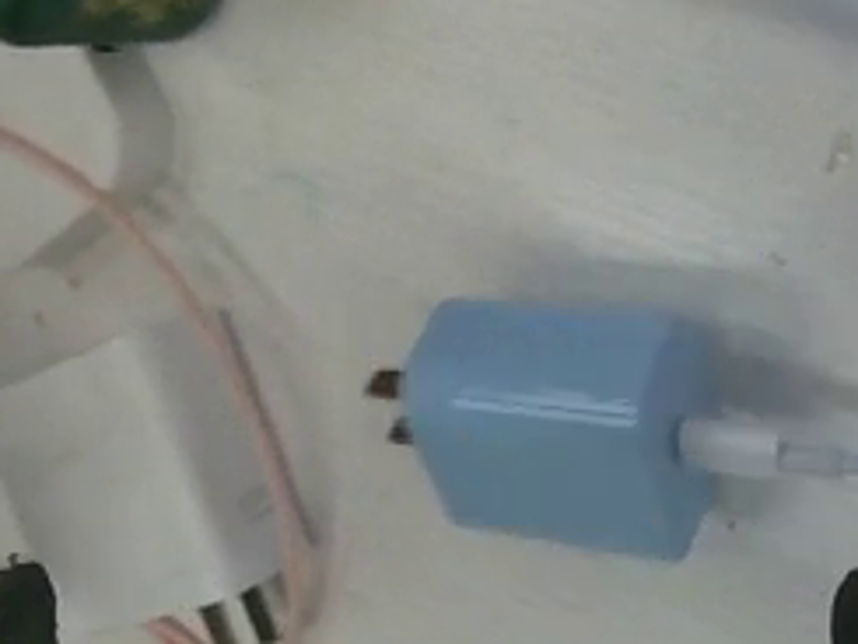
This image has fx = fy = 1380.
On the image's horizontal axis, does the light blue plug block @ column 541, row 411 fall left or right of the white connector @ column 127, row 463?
right

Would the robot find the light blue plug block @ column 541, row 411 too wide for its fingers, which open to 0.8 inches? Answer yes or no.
yes

